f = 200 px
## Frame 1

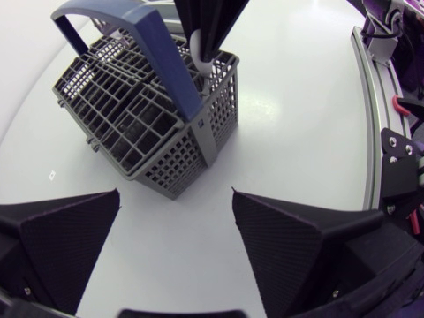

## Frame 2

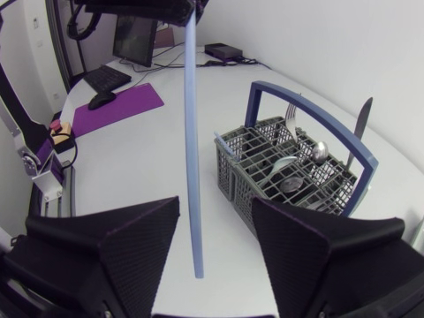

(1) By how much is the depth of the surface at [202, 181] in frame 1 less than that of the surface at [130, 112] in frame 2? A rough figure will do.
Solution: 37 centimeters
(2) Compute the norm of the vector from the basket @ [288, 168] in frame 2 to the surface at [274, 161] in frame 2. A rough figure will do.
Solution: 3 centimeters
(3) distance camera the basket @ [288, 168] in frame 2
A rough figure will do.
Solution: 27 centimeters
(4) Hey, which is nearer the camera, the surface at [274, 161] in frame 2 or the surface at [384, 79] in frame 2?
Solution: the surface at [274, 161] in frame 2
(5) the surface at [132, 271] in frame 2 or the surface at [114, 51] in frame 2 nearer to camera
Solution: the surface at [132, 271] in frame 2
